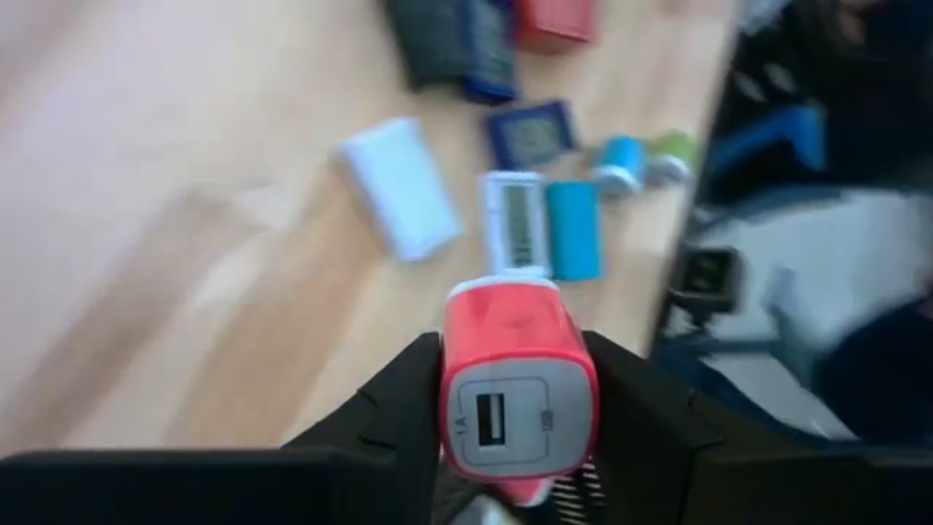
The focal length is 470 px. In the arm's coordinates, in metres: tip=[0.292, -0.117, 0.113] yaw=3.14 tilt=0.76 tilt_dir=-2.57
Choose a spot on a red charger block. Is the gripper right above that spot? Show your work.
Red charger block: at (513, 382)
Where the gripper would land: (314, 319)
Gap right in the picture ≈ -0.020 m (measured parallel to the ground, though from here the point appears right of the landing spot)
Gap up in the picture ≈ -0.002 m
Picture right, in the arm's axes = (cos(yaw), sin(yaw)) = (cos(3.14), sin(3.14)) = (-1.000, 0.002)
Picture up, in the arm's axes = (-sin(yaw), cos(yaw)) = (-0.002, -1.000)
Move = gap right × picture right + gap up × picture up = -0.020 × (-1.000, 0.002) + (-0.002) × (-0.002, -1.000) = (0.020, 0.002) m
Target = tip + move = (0.292, -0.117) + (0.020, 0.002) = (0.312, -0.115) m
Distance to move = √(0.020² + 0.002²) = 0.02010 m
Lined up (within 0.02 m)? 0.02010 ≥ 0.02, so no
